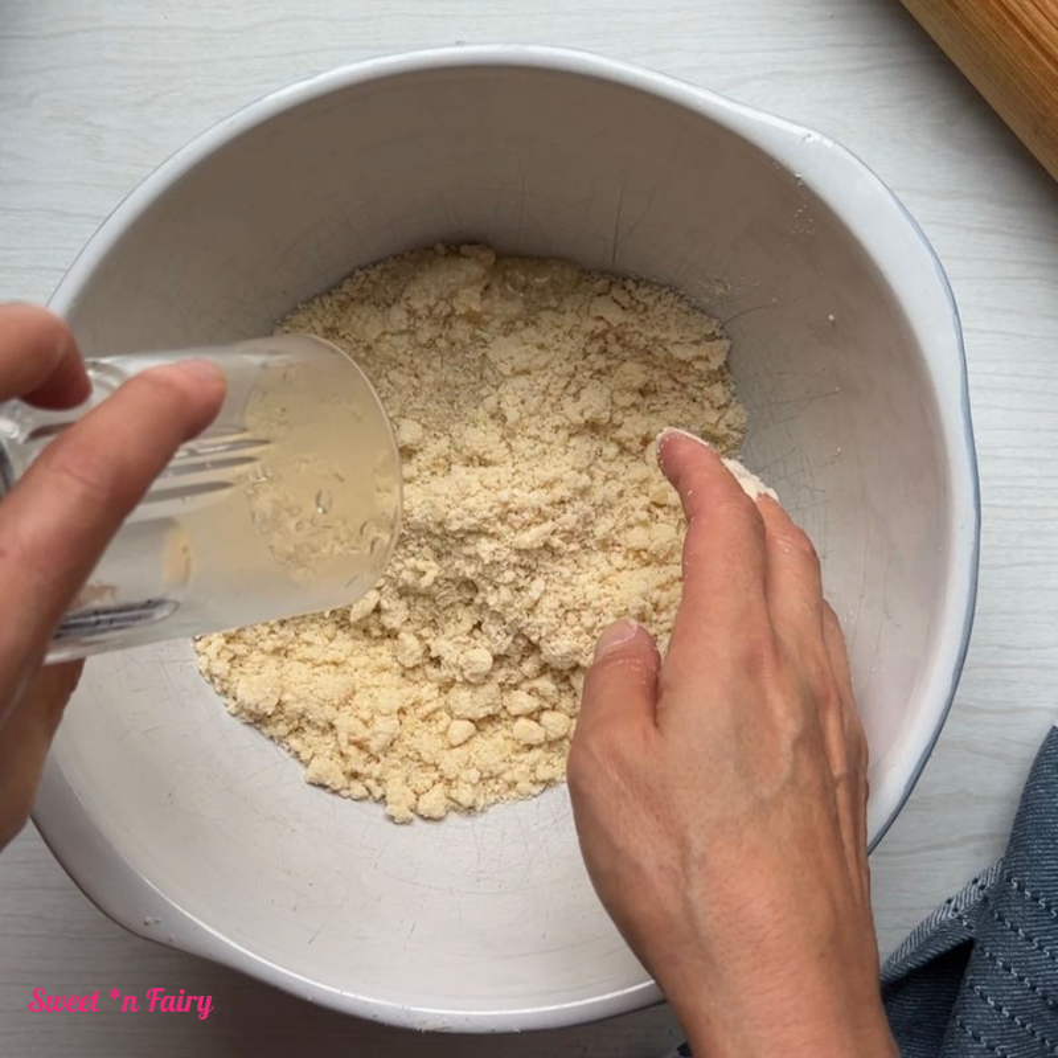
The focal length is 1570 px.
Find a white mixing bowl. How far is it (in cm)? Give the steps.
Position in the image: (591, 206)
Edges: (241, 967), (743, 107)
Span in the image = √((743 − 241)² + (967 − 107)²) = 996 px
True span ≈ 28.0 cm
Depth = focal length × true span ÷ span in the image = 1570 × 28.0 ÷ 996 = 44.1 cm
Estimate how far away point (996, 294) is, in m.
0.49
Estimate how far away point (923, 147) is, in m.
0.49
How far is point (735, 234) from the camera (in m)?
0.46
